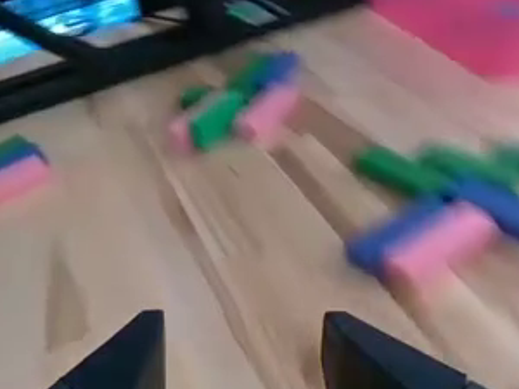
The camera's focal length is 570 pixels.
Question: Taking image rows numbered from the bottom, is the row of the blue block at (372,244) minus the row of the green block at (384,166) positive or negative?
Answer: Negative

Question: If you covered the left half of this photo with your hand, would most of the blue block at (372,244) still be visible?
Answer: Yes

Question: If the gripper were directly over the pink block at (461,234) but should be over the blue block at (372,244), which way should it shift to correct the error, right or left?
Answer: Left

Question: Which has less clearance from the photo's bottom edge, the green block at (384,166) or the blue block at (372,244)?
Answer: The blue block

